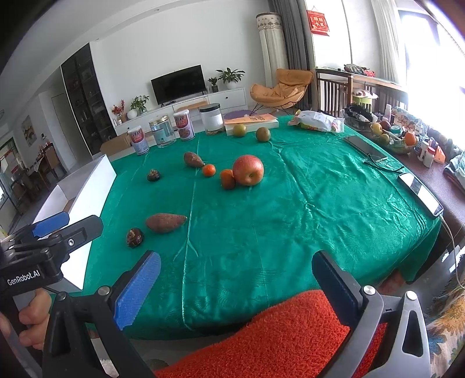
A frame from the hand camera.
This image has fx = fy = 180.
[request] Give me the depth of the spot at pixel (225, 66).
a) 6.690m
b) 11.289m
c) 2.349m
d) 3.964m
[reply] c
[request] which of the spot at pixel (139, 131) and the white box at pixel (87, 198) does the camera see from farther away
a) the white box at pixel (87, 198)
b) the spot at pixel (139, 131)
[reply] b
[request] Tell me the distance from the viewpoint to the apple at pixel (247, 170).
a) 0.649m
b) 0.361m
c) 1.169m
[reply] b
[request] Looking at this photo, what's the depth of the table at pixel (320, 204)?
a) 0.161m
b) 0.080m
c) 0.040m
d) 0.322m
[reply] d
